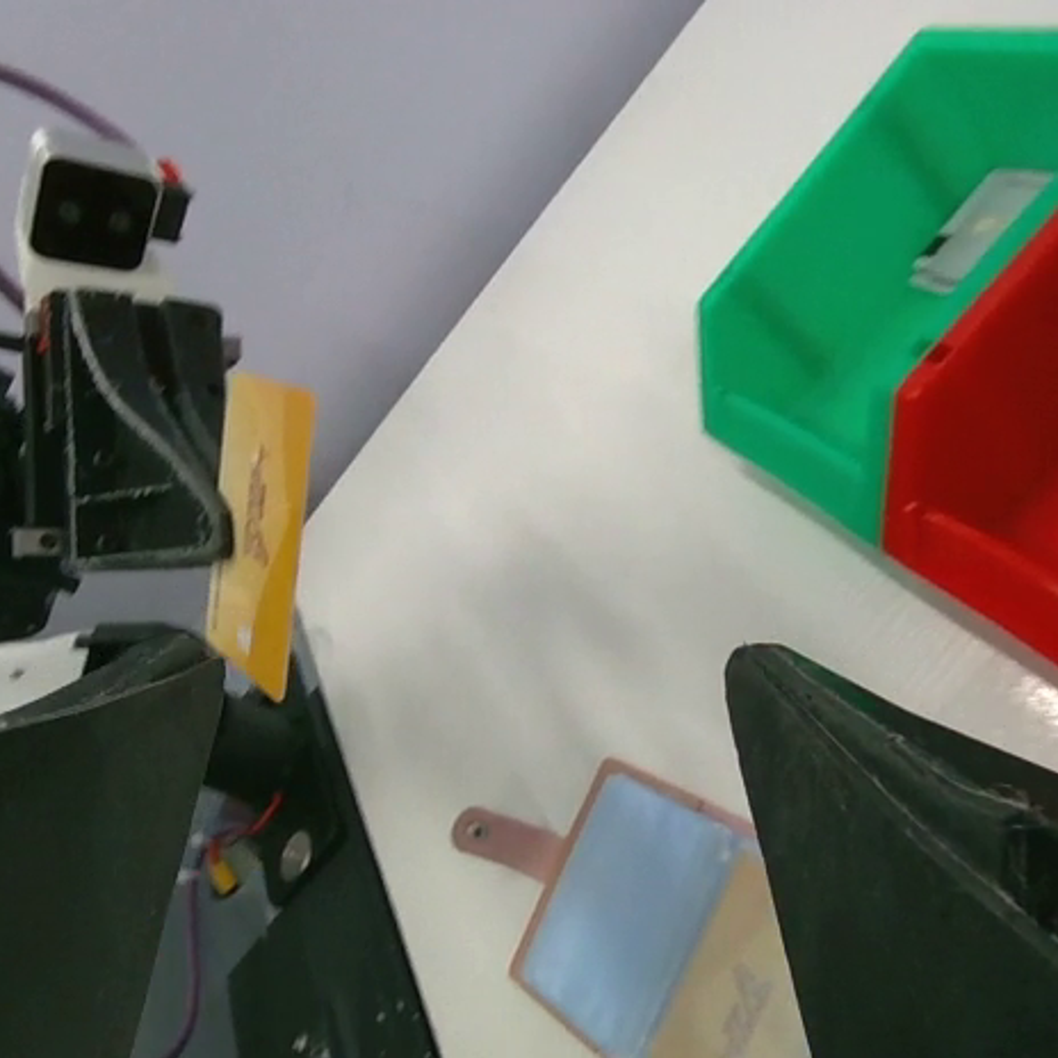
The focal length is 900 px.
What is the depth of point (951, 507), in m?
0.297
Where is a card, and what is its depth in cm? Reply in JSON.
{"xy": [267, 411], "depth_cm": 24.3}
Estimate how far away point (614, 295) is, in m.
0.579
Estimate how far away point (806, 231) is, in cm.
37.5
